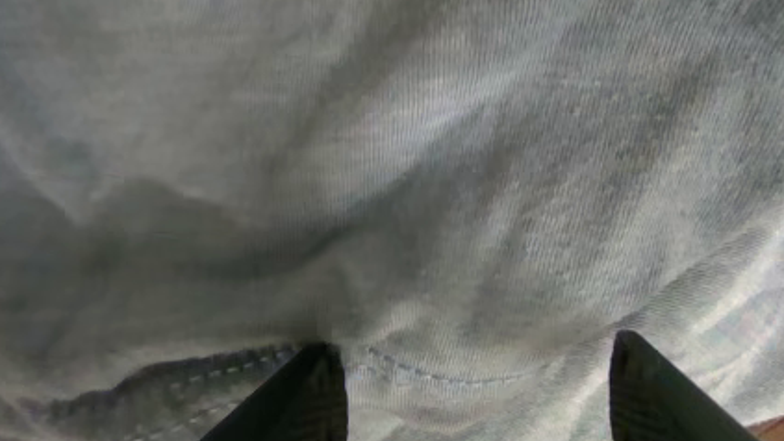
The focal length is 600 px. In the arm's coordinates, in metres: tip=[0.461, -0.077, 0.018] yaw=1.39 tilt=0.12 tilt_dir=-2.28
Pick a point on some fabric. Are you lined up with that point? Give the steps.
Fabric: at (449, 93)
Spot straight below the gripper: (475, 363)
Error right in the image ≈ -0.004 m
Error up in the image ≈ 0.045 m
Image right, in the arm's axes = (cos(yaw), sin(yaw)) = (cos(1.39), sin(1.39)) = (0.180, 0.984)
Image up, in the arm's axes = (-sin(yaw), cos(yaw)) = (-0.984, 0.180)
Move = error right × image right + error up × image up = -0.004 × (0.180, 0.984) + 0.045 × (-0.984, 0.180) = (-0.045, 0.004) m
Goal = tip + move = (0.461, -0.077) + (-0.045, 0.004) = (0.416, -0.073) m
Length of the move = √((-0.045)² + 0.004²) = 0.045 m
Lined up (within 0.02 m)? 0.045 ≥ 0.02, so no
